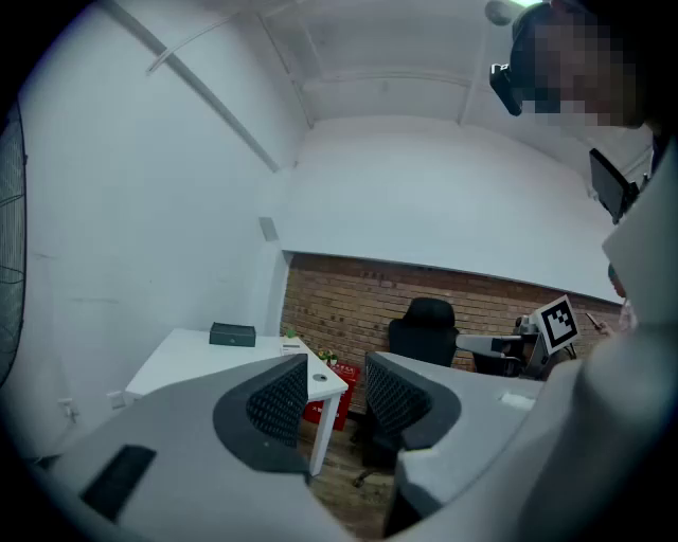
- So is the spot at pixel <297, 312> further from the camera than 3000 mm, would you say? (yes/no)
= No.
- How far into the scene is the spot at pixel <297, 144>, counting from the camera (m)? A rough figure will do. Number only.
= 1.50
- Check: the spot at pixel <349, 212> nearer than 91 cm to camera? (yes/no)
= No.
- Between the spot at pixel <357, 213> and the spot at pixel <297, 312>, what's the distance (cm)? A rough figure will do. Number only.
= 109
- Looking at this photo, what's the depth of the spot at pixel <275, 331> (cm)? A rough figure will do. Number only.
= 150
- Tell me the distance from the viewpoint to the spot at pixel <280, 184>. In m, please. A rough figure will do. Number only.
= 1.34
